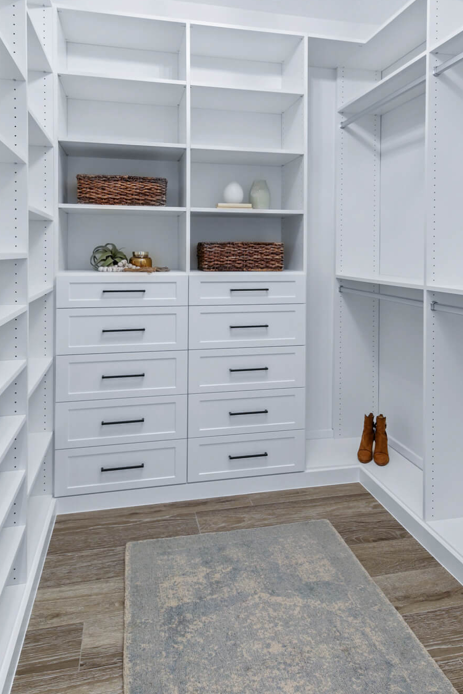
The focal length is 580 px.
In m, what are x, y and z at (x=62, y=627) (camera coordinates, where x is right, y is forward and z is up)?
(-0.53, 2.00, -0.87)

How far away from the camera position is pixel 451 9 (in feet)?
7.16

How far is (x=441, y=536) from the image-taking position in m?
2.34

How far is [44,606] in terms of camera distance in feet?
6.94

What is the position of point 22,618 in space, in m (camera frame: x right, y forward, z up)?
(-0.63, 1.93, -0.81)

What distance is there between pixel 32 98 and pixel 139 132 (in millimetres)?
648

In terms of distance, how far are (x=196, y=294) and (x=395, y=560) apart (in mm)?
1384

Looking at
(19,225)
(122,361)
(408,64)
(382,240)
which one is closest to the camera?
(19,225)

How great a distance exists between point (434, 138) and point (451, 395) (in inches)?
41.3

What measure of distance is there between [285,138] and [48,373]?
1.75 metres

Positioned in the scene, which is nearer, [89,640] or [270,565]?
[89,640]

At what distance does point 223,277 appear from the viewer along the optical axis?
2771 millimetres

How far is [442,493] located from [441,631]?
639 mm

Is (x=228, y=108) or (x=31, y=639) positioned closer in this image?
(x=31, y=639)

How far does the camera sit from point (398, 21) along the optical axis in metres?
2.45

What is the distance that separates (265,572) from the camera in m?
2.26

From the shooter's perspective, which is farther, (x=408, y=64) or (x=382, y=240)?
(x=382, y=240)

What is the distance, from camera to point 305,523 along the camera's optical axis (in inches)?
103

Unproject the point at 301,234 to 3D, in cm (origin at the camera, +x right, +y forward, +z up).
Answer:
(36, 290, 58)

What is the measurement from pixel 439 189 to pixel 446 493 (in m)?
1.25

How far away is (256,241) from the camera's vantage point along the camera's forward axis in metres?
3.15

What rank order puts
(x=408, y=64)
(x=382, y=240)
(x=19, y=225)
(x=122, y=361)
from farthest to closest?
1. (x=382, y=240)
2. (x=122, y=361)
3. (x=408, y=64)
4. (x=19, y=225)

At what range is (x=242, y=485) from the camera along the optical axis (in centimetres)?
293
